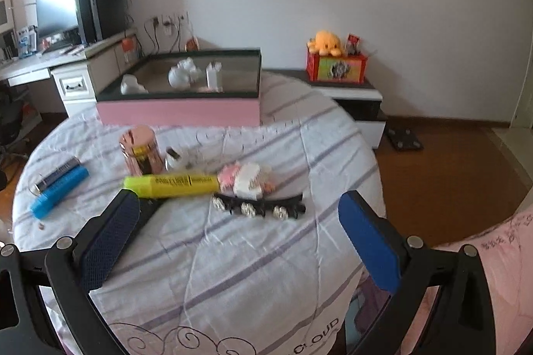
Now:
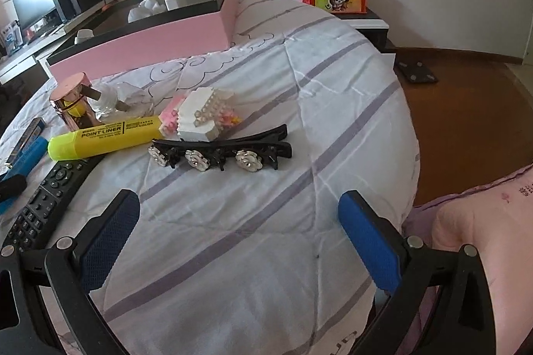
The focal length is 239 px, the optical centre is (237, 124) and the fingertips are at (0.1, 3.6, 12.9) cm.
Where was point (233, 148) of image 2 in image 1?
[271, 204]
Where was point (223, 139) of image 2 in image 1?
[265, 199]
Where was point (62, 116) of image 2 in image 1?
[127, 159]
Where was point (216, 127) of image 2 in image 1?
[261, 191]
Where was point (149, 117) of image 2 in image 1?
[208, 175]
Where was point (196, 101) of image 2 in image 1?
[248, 172]
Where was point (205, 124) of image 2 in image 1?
[255, 188]
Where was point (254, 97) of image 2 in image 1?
[280, 171]
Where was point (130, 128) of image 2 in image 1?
[195, 182]
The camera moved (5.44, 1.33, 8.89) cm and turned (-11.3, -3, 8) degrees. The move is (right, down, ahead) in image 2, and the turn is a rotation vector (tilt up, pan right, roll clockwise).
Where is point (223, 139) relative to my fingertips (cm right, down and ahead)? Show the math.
Same point in image 1: (265, 199)
Lens distortion: small
Without the rotation = (265, 199) rotated by (11.3, 3, -8) degrees = (283, 145)
Parallax in x = 283 - 223 = 60 px
Pixels from centre = 283 - 237 = 46 px
Depth = (focal length * move right - pixels from centre * move ahead) / parallax = (239 * 5.44 - 46 * 8.89) / 60 = (1300.16 - 408.94) / 60 = 891.22 / 60 = 14.9 cm
Right of the camera = (x - centre x) * depth / focal length = (223 - 237) * 14.9 / 239 = -0.9 cm
Down from the camera = (y - centre y) * depth / focal length = (139 - 124) * 14.9 / 239 = 0.9 cm
From the fingertips = (right, down, depth) - fingertips = (-0.9, 0.9, 14.9) - (0.1, 3.6, 12.9) = (-1.0, -2.7, 2.0) cm
If I closed now, would that point be between the fingertips? no
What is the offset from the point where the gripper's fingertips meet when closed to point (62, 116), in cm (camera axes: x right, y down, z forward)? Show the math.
Same point in image 1: (127, 159)
Lens distortion: too large to triangulate
Estimated depth ≈ 18.2 cm
Right of the camera ≈ -16.5 cm
Down from the camera ≈ -0.8 cm
From the fingertips = (right, down, depth) - fingertips = (-16.5, -0.8, 18.2) - (0.1, 3.6, 12.9) = (-16.6, -4.4, 5.3) cm
If I closed now, would that point be between the fingertips? no
